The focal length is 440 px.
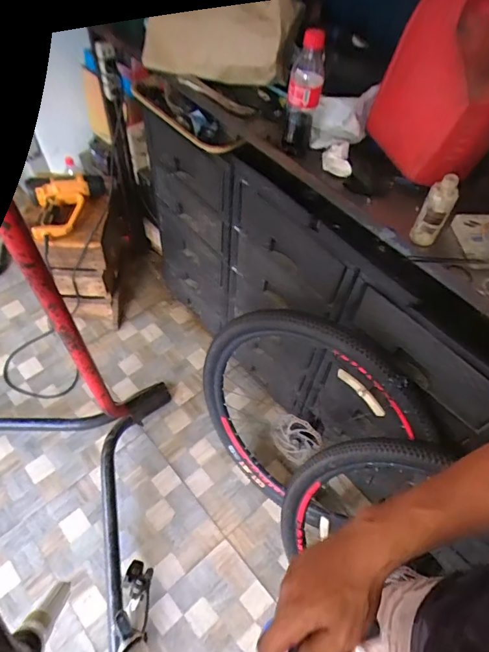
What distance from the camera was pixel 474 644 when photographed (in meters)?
0.378

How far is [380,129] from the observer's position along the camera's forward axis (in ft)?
2.479

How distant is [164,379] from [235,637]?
757 millimetres

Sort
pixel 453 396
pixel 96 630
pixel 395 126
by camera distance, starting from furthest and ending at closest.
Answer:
1. pixel 96 630
2. pixel 453 396
3. pixel 395 126

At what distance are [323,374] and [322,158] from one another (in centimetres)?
56.2

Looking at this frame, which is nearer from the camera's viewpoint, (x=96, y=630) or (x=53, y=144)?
(x=96, y=630)

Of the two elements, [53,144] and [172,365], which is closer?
[172,365]

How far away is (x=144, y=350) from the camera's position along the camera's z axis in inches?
62.22

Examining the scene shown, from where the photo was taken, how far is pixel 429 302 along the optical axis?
71.4 cm

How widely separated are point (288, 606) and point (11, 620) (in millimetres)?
1056

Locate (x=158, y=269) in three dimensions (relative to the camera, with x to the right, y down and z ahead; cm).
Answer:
(-35.0, -23.1, 178.6)

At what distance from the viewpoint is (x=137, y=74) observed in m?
1.193

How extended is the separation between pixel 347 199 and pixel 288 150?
0.509ft

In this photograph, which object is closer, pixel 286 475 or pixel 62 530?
pixel 62 530

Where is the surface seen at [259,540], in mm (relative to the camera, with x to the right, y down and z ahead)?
(41, 603, 1235)

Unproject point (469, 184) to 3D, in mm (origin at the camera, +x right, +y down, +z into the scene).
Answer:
(402, -253, 784)

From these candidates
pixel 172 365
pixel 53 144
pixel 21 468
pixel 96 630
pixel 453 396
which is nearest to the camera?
pixel 453 396

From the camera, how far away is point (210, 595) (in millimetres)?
1148

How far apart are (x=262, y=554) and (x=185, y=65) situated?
3.969ft

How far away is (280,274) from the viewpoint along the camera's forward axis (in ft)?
3.349

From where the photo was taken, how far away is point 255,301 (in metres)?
1.227

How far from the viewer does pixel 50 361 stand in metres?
1.530

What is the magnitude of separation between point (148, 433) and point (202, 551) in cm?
38.9
